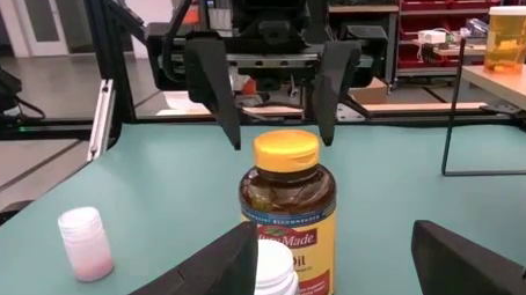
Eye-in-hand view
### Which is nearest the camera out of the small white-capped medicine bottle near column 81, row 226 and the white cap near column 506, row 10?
The small white-capped medicine bottle

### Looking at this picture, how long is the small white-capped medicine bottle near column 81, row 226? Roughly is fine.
7 centimeters

